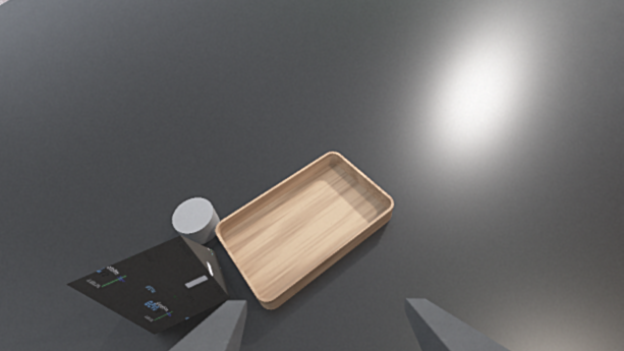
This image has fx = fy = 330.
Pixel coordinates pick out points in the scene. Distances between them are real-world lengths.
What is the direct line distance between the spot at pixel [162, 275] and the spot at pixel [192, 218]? 9 centimeters
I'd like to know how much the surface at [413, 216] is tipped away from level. 0 degrees
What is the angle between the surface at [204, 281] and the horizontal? 90 degrees
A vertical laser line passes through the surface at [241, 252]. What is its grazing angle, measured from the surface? 90 degrees
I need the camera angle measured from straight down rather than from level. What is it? 38 degrees
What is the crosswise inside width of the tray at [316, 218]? 8 centimeters
